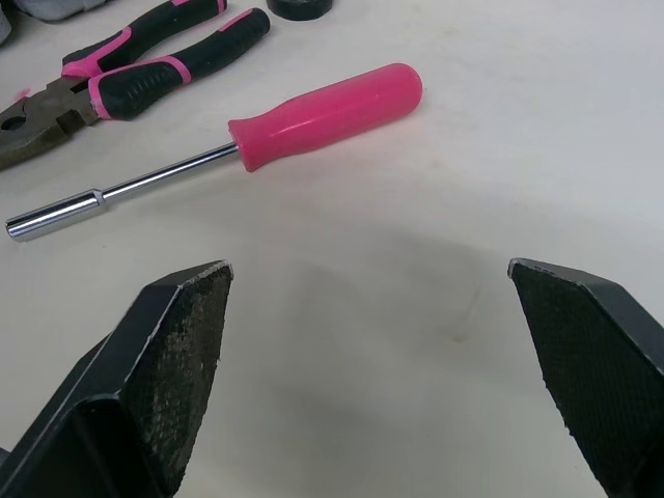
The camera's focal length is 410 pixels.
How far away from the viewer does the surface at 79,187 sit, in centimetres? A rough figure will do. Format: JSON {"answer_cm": 17}
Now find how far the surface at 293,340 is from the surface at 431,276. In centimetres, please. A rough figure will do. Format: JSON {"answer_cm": 5}
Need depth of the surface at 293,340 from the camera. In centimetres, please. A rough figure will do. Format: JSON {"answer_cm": 12}
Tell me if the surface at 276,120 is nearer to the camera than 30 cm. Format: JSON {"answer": true}
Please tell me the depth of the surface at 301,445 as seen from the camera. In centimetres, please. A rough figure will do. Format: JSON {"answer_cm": 10}
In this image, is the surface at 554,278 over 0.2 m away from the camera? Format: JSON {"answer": false}
